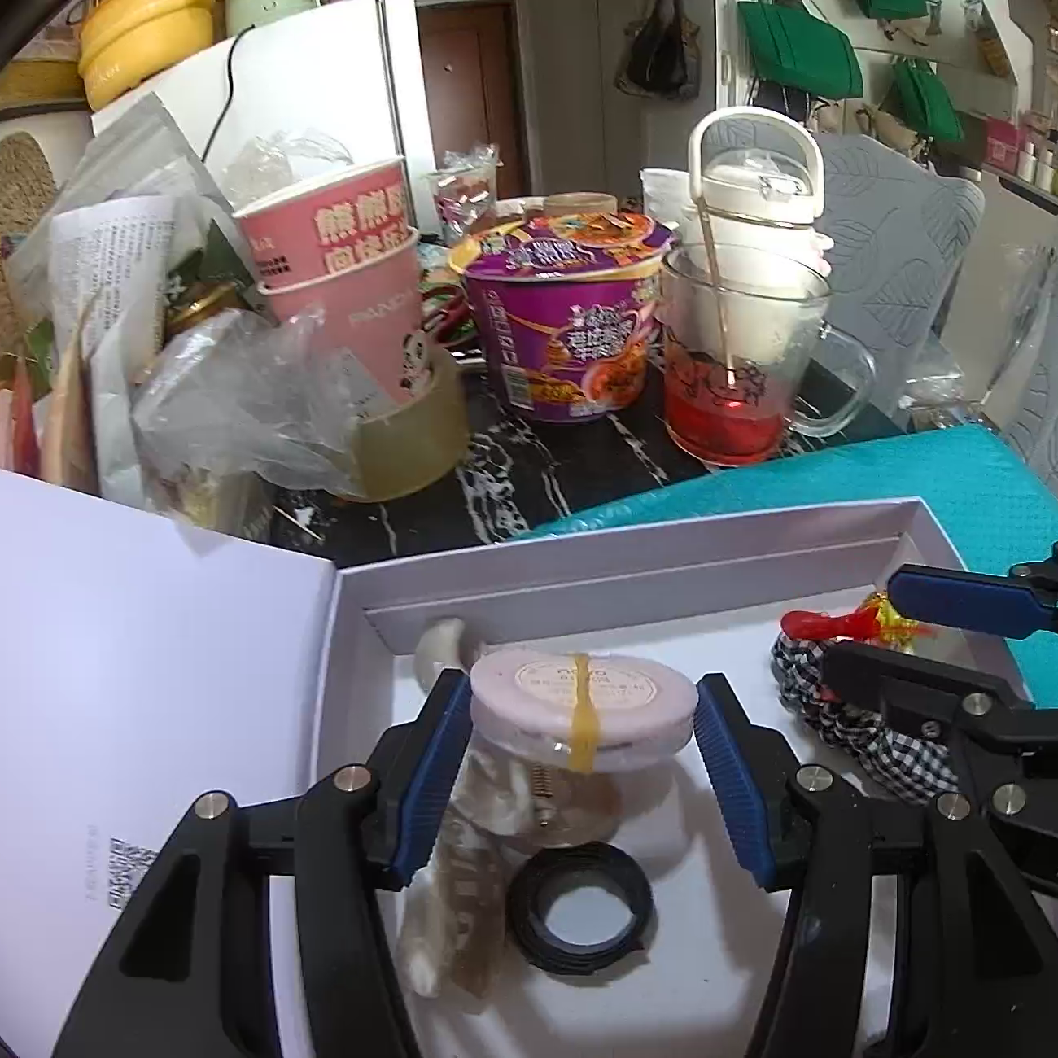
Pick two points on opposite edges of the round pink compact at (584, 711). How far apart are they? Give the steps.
Physical size ≈ 5.0 cm
Edge pixels: (472, 702), (692, 720)
Size in the image = √((692 − 472)² + (720 − 702)²) = 221 px
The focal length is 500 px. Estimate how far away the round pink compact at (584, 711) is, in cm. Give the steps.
Depth = focal length × physical size / size in the image = 500 × 5.0 / 221 = 11.3 cm
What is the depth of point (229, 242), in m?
0.26
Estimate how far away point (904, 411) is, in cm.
119.6
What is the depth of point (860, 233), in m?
0.44
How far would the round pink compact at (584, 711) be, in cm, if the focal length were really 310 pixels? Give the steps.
Depth = focal length × physical size / size in the image = 310 × 5.0 / 221 = 7.0 cm
